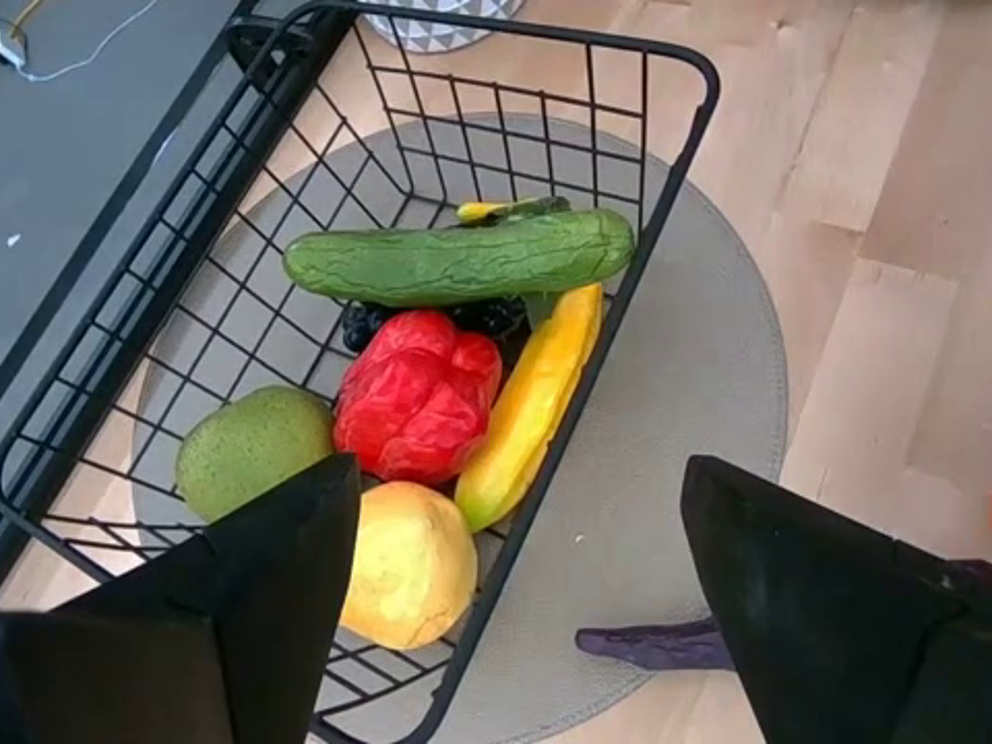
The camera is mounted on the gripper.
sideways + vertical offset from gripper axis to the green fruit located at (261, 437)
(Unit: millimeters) left 103mm, then down 77mm
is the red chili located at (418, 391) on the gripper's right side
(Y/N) N
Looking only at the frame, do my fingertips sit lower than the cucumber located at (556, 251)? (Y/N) Y
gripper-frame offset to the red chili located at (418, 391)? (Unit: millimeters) left 28mm, then down 47mm, then forward 169mm
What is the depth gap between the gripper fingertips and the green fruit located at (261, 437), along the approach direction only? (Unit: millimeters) 188mm
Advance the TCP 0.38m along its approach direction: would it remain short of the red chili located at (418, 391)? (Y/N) N
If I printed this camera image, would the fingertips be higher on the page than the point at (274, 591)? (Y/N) Y
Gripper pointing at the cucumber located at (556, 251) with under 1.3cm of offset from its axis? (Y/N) N
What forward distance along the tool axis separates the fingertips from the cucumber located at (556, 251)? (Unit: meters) 0.169m
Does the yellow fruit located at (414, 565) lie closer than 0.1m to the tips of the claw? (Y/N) N
